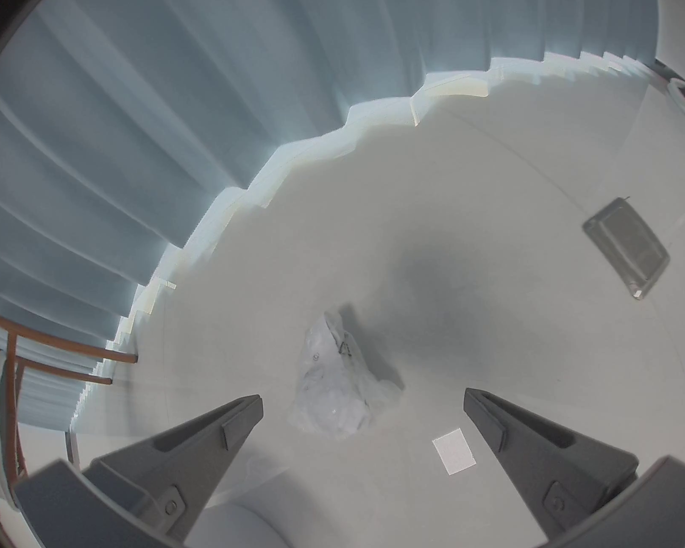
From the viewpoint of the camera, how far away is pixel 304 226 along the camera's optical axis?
1.194 feet

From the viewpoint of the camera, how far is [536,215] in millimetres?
209

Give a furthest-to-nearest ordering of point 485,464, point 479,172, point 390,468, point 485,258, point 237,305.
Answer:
point 237,305 → point 479,172 → point 485,258 → point 390,468 → point 485,464

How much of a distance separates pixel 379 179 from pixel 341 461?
0.40 metres

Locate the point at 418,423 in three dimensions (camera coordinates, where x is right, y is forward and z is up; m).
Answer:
(0.073, 0.179, -0.148)

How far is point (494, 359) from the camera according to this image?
0.17 metres

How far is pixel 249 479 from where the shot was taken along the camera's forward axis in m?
0.22

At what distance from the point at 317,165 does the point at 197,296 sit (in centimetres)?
37.2

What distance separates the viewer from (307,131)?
423 millimetres

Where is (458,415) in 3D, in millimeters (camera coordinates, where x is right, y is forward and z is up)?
(109, 167, -135)

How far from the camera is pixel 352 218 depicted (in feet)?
1.07

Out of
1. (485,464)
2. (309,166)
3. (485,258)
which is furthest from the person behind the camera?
(309,166)

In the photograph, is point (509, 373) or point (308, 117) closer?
point (509, 373)

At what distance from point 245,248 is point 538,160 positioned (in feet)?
1.73

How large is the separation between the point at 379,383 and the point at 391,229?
0.643 feet

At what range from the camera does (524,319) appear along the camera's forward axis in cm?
17.5

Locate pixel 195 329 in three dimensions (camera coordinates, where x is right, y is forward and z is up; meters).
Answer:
(-0.295, 0.388, -0.105)

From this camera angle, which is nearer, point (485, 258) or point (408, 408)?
point (408, 408)

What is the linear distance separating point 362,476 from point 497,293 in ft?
0.81

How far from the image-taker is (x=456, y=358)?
19.1cm

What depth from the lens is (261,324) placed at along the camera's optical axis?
1.037 feet

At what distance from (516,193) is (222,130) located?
51.0cm

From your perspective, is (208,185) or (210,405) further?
(208,185)
